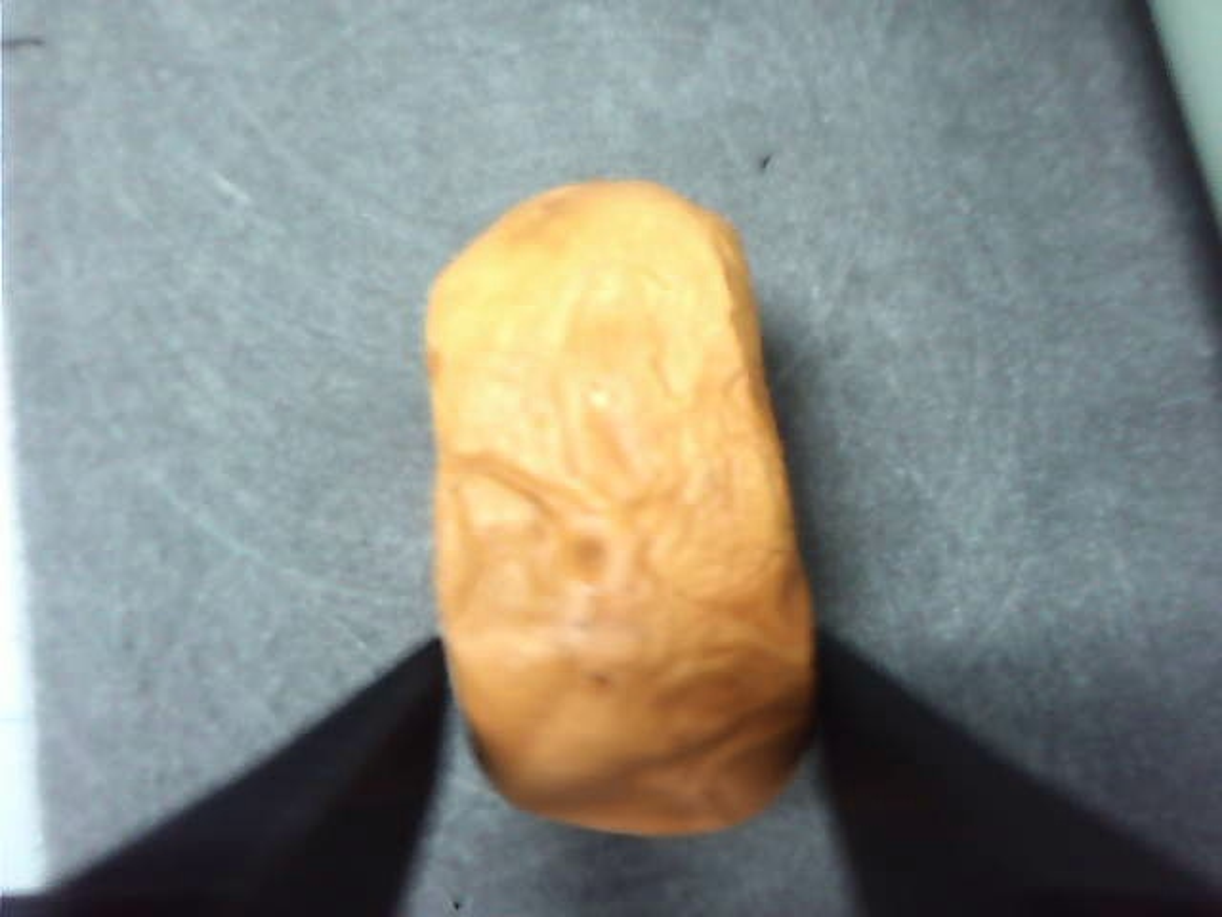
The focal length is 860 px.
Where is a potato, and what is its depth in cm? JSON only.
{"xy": [625, 597], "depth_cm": 9.6}
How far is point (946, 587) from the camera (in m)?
0.150
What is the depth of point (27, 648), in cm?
14.4
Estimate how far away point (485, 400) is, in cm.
10.3
